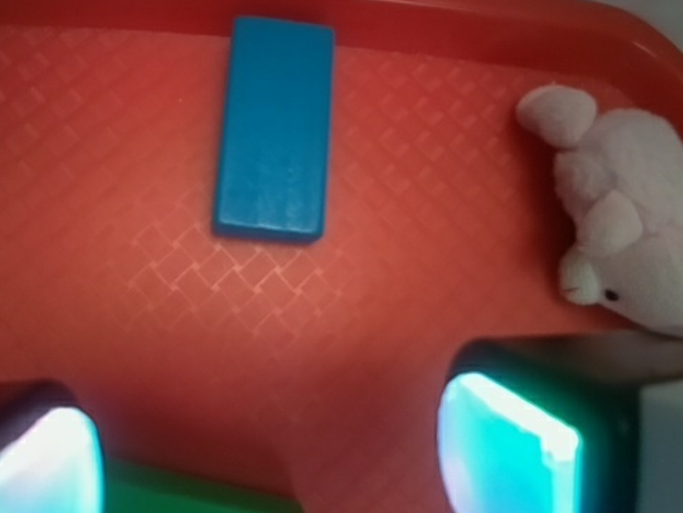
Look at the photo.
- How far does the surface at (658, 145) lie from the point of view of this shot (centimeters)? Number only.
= 12.9
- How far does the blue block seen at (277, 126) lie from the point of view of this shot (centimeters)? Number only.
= 12.6
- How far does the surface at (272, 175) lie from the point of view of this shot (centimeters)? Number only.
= 12.3
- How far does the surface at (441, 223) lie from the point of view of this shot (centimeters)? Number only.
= 14.7
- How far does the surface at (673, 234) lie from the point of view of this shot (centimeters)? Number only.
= 12.6
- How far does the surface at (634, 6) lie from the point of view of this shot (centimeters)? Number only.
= 15.3
